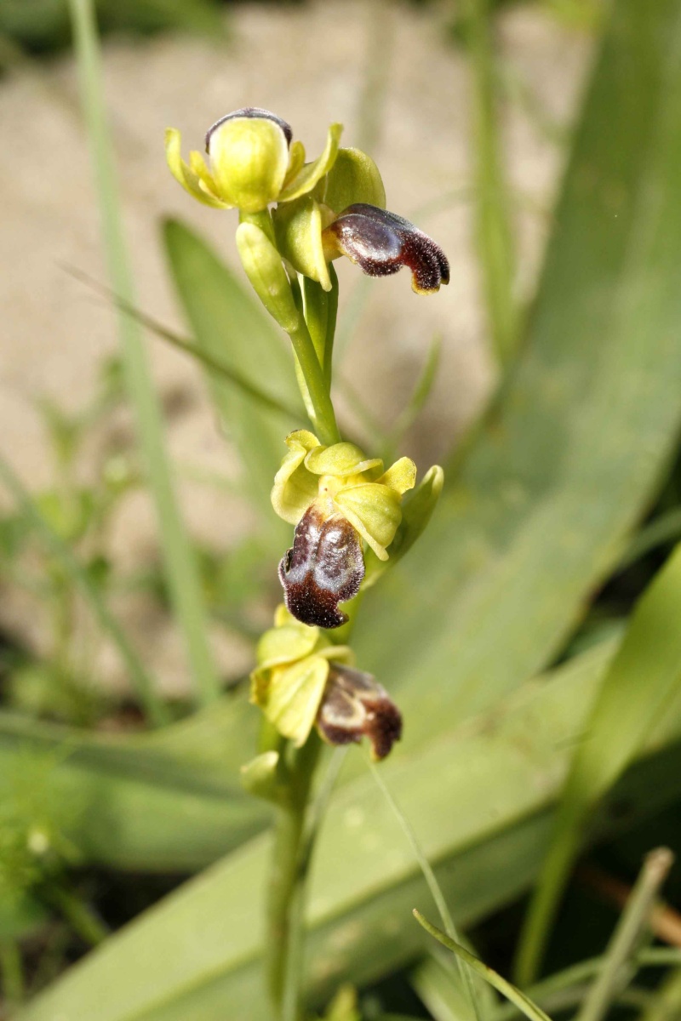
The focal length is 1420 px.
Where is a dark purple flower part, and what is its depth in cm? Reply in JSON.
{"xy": [322, 568], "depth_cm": 14.7}
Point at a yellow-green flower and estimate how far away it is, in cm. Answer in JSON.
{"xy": [333, 521], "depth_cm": 15.0}
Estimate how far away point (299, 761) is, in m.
0.173
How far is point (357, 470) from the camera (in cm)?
14.7
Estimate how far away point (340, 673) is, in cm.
16.7
